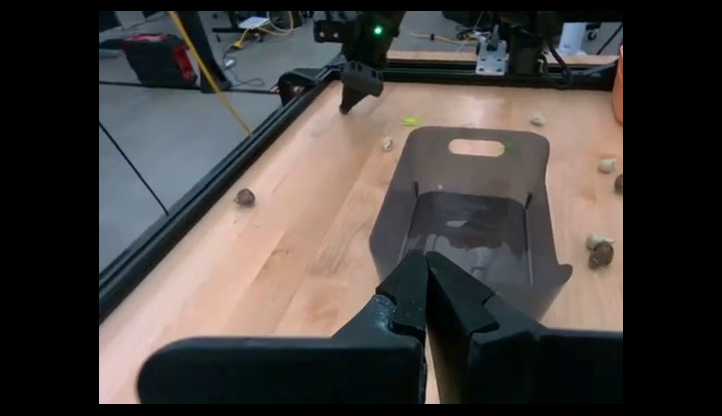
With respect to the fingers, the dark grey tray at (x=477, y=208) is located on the right.
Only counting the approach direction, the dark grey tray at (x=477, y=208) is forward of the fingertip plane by 279 mm.
